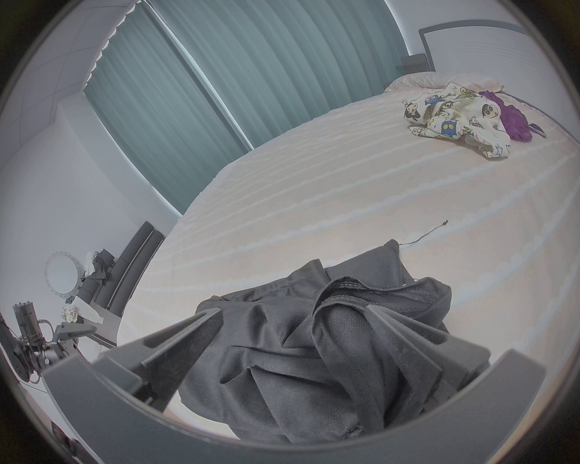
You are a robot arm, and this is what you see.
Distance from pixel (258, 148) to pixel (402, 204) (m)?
That's roughly 1.182 m.
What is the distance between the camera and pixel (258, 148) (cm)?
The depth is 111.6 cm.
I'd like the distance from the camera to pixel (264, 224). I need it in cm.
I'd say 32.4 cm.
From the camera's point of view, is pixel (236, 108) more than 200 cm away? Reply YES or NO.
NO
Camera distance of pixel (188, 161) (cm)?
Depth: 155.4 cm.
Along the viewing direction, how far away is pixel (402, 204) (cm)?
Around 19.1 cm.
